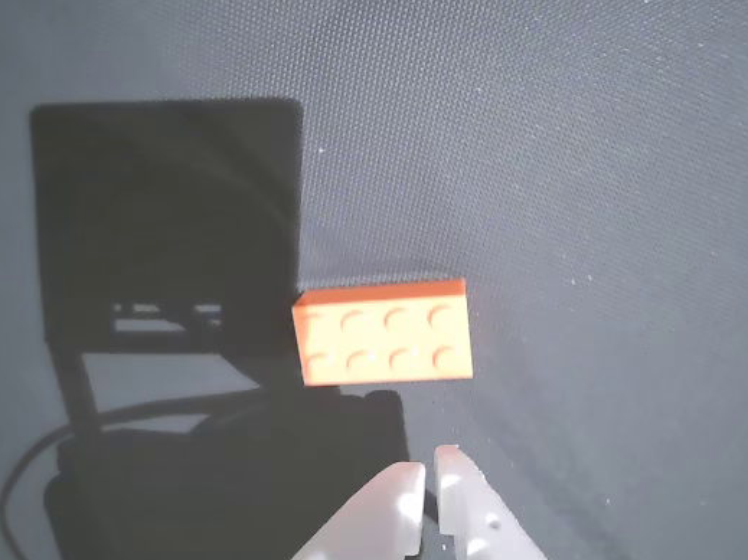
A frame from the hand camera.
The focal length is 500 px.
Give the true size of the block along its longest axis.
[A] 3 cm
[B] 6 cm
[A] 3 cm
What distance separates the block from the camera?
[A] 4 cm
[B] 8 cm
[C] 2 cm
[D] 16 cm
[B] 8 cm
